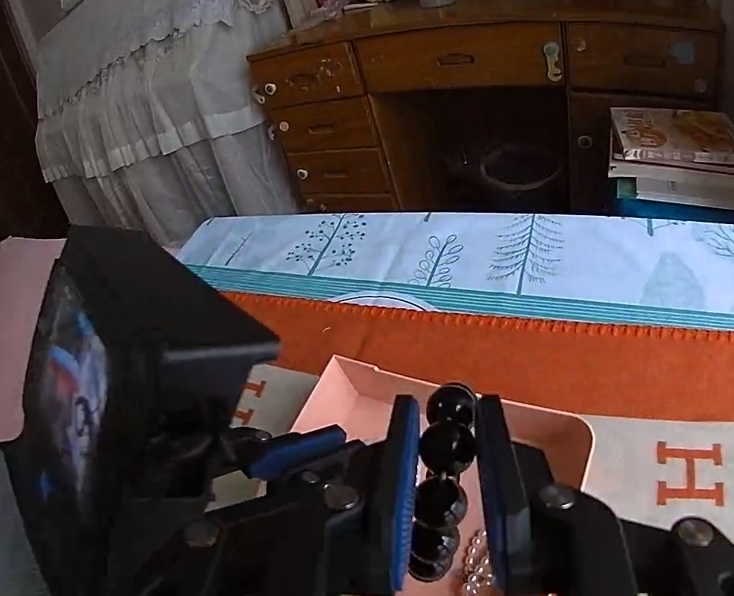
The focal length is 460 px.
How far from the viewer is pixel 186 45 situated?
1140 millimetres

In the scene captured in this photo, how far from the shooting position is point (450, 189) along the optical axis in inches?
53.92

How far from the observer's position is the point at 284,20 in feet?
4.199

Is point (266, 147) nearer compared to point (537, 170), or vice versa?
point (537, 170)

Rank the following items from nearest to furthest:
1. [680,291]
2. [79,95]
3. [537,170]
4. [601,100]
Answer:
[680,291] → [601,100] → [537,170] → [79,95]

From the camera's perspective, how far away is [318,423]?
30.0cm

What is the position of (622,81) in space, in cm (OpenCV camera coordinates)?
(51.4, -45.8, 76.4)

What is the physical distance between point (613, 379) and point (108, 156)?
174.1 centimetres

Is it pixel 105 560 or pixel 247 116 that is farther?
pixel 247 116

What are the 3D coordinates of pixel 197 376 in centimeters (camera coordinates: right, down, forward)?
(-3.5, 1.6, 8.7)

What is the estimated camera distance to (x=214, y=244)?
0.568 meters

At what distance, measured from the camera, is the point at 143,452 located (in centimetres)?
8.2

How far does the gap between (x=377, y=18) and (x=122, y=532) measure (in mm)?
1215

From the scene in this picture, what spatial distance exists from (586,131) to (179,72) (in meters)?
1.138

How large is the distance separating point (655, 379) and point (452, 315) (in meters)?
0.167

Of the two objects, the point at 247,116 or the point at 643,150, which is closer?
the point at 643,150

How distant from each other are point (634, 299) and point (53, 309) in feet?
1.206

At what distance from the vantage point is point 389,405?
324mm

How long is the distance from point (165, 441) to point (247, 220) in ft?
1.727

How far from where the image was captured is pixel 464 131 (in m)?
1.357

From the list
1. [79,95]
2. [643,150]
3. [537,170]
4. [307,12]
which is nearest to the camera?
[643,150]

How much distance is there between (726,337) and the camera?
0.850ft

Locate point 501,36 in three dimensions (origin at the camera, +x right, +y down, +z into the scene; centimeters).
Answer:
(26.3, -55.5, 82.0)
